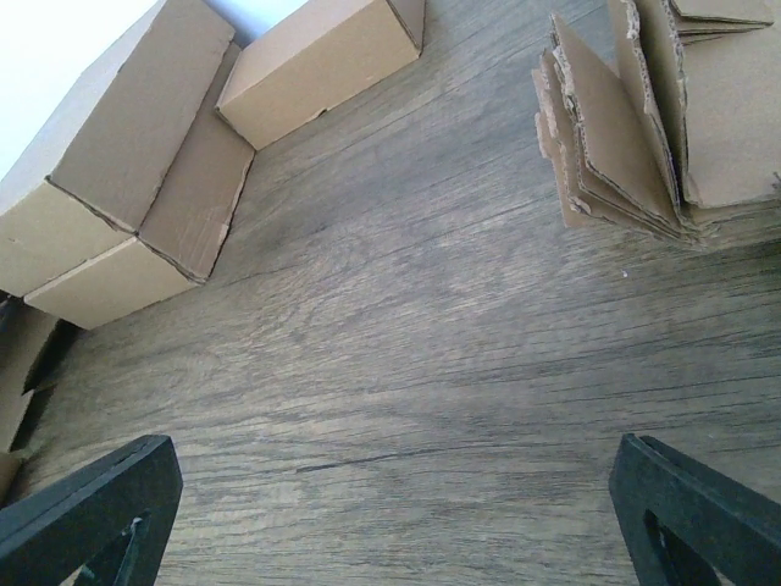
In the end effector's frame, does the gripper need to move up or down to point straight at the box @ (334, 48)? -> Up.
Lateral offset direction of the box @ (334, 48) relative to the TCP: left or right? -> Left.
